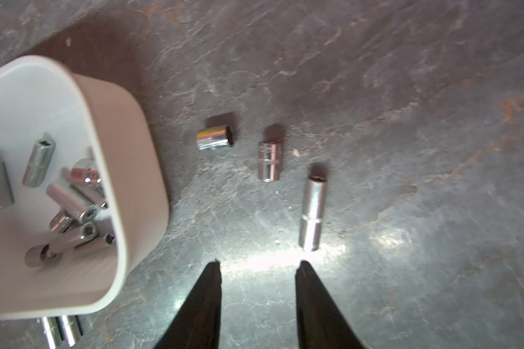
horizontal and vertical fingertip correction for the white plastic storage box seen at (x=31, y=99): 191 mm left; 31 mm up
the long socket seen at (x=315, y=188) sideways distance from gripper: 40 mm right
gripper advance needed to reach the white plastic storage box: 127 mm
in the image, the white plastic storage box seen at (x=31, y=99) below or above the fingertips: above
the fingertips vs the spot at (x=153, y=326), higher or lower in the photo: higher
